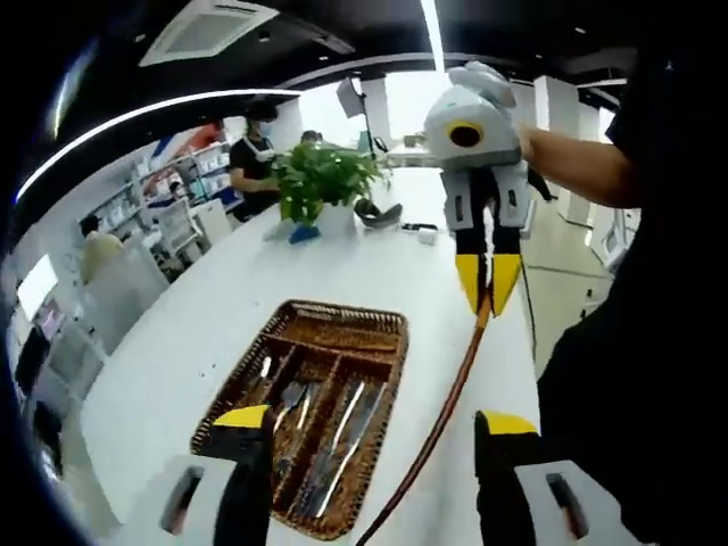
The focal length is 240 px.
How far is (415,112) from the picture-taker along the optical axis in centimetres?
375.3

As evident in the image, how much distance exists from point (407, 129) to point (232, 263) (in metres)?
4.787

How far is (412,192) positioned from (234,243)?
2.868 ft

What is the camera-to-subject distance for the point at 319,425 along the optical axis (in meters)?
0.288

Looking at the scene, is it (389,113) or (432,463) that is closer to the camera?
(432,463)

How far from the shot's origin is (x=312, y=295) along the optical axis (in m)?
0.549

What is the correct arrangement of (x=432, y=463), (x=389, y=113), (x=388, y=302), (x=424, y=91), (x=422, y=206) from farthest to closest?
(x=389, y=113) → (x=424, y=91) → (x=422, y=206) → (x=388, y=302) → (x=432, y=463)

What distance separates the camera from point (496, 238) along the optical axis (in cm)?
17.0

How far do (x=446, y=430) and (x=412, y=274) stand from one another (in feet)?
1.208

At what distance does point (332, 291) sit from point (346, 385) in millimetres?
254

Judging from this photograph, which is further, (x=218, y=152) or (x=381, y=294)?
(x=218, y=152)

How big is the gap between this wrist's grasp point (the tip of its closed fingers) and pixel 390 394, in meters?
0.196

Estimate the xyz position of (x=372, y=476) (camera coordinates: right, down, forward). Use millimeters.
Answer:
(-7, 230, 245)

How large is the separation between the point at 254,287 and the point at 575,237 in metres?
3.140

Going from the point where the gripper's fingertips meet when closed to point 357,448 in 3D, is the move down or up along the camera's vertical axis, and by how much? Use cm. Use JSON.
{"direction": "down", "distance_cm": 15.2}

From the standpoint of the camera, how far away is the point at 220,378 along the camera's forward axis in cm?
37.9

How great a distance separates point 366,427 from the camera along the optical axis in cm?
29.5

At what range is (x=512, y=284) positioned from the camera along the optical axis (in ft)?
0.533

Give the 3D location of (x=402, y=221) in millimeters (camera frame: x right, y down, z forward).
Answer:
(87, -266, 826)

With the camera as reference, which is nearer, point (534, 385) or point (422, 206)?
point (534, 385)

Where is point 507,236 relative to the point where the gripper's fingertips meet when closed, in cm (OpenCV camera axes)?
(10.4, -9.7, 4.0)

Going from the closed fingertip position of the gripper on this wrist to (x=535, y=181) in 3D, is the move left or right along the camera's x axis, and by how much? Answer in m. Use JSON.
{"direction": "right", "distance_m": 0.143}

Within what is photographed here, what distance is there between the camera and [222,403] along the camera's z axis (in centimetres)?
30.3

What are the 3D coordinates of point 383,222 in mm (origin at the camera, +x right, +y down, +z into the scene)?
(20, -238, 755)

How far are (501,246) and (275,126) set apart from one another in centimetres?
630.6

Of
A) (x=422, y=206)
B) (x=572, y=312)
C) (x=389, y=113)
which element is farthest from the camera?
(x=389, y=113)

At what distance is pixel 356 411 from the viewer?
31.6cm
